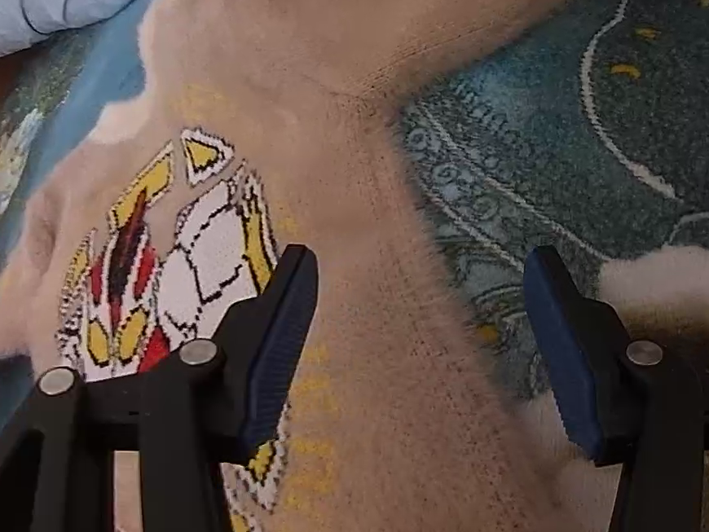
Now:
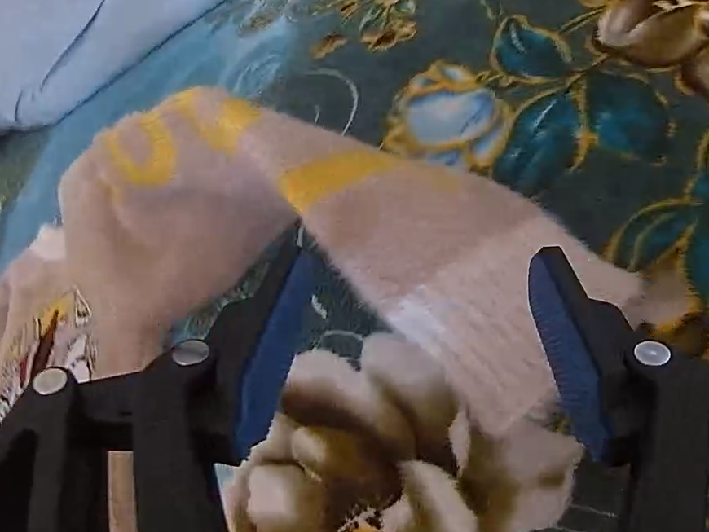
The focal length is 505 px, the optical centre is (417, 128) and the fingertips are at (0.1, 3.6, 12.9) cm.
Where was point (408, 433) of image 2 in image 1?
out of view
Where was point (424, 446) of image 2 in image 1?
out of view
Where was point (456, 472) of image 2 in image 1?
out of view
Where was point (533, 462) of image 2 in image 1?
out of view
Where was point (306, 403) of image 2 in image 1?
[671, 335]
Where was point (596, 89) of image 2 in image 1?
out of view
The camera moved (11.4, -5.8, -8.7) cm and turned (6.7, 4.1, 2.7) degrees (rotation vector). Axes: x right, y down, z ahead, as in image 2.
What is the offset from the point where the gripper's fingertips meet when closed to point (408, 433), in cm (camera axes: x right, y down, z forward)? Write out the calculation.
Match in image 1: out of view, so can't triangulate
Estimated depth ≈ 17.5 cm
Right of the camera ≈ -0.3 cm
Down from the camera ≈ 12.2 cm
Offset = (right, down, depth) - fingertips = (-0.3, 12.2, 17.5) - (0.1, 3.6, 12.9) = (-0.4, 8.6, 4.6) cm
Is that point where the fingertips would close? no
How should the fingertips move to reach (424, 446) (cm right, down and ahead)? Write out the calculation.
Match in image 1: out of view, so can't triangulate
Estimated depth ≈ 16.9 cm
Right of the camera ≈ 0.3 cm
Down from the camera ≈ 12.4 cm
Offset = (right, down, depth) - fingertips = (0.3, 12.4, 16.9) - (0.1, 3.6, 12.9) = (0.2, 8.8, 4.0) cm
Is that point where the fingertips would close? no
